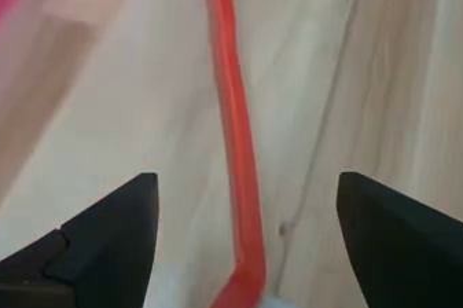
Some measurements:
How far must the fingertips go to be at the red brush at 235,142? No need to be exact.
Answer:
Around 5 cm to the red brush at 235,142.
